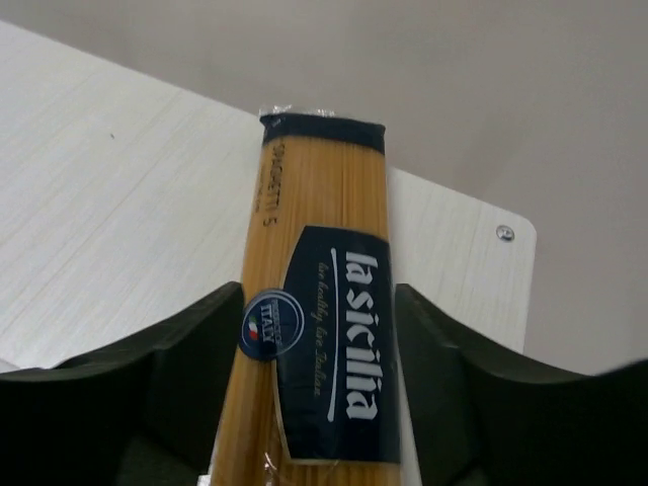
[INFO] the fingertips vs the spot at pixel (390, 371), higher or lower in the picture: higher
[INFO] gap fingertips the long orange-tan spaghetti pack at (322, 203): 0.065 metres
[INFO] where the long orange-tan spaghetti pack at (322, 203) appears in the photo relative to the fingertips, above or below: above
